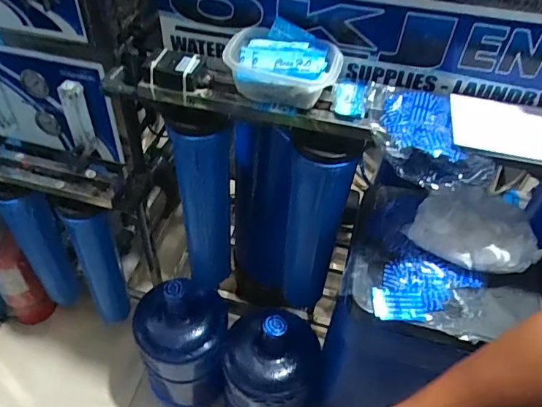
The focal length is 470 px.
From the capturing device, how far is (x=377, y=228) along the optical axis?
0.897 metres

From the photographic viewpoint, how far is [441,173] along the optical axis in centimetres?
71.9

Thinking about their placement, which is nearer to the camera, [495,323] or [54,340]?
[495,323]

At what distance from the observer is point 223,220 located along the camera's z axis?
3.547ft

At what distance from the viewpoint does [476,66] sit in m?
0.750

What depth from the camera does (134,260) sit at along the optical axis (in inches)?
64.14

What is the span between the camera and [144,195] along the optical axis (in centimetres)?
111.5

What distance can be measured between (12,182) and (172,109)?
1.668 feet

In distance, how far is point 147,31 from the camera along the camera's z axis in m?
1.163

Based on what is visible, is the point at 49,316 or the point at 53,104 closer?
the point at 53,104

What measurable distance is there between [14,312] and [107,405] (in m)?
0.445

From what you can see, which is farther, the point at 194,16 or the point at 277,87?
the point at 194,16

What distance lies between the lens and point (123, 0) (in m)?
1.122

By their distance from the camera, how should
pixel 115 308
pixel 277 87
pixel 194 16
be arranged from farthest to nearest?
pixel 115 308
pixel 194 16
pixel 277 87

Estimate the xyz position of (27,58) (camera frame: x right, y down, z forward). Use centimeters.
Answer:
(-49.2, -29.3, 92.5)

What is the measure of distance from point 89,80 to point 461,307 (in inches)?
31.87

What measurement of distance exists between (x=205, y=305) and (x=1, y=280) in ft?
2.027

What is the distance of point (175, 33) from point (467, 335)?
70.6 cm

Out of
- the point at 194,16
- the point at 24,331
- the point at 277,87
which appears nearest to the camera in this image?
the point at 277,87

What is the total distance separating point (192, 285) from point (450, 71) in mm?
846

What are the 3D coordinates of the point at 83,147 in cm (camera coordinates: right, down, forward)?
(-41.4, -12.3, 101.6)

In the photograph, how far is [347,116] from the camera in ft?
2.461

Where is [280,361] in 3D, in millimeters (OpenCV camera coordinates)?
(22, 378, 1130)
